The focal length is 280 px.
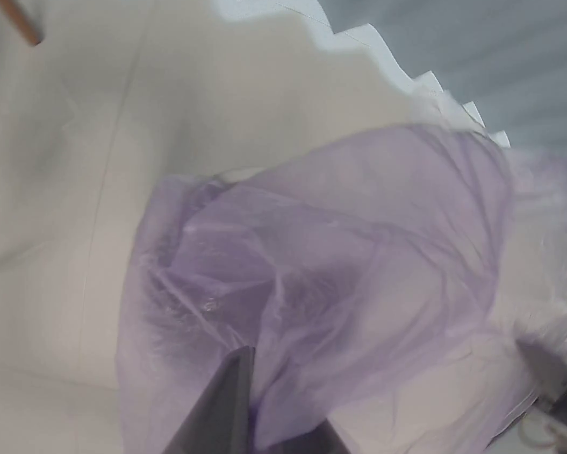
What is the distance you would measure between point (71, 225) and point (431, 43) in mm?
754

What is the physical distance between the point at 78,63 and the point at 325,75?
462 millimetres

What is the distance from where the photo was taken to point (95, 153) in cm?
36.2

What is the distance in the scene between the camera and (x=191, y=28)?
0.405m

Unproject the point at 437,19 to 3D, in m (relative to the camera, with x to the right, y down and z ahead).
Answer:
(0.313, -0.393, 0.427)

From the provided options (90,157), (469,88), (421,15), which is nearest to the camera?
(90,157)

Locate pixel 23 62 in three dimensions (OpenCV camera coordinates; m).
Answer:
(-0.421, -0.268, 0.292)

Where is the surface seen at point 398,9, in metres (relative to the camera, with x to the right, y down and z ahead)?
(0.249, -0.435, 0.457)

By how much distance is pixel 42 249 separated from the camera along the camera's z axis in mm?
338

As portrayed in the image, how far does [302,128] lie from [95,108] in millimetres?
363

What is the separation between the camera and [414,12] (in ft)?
1.460

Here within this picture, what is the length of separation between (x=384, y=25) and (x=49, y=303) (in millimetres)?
840

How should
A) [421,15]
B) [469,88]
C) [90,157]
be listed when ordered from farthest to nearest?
[469,88] → [421,15] → [90,157]

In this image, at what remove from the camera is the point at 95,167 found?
1.195 ft

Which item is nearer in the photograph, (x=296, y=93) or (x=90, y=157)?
(x=90, y=157)

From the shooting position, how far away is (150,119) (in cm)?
39.3

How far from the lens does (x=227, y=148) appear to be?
1.471ft

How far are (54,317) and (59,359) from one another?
0.077 meters

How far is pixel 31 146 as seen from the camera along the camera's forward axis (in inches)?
12.48

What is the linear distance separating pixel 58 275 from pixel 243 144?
0.374 m

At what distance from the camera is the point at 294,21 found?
0.486 meters

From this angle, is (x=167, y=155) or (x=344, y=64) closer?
(x=167, y=155)

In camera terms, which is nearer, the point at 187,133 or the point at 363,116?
the point at 187,133
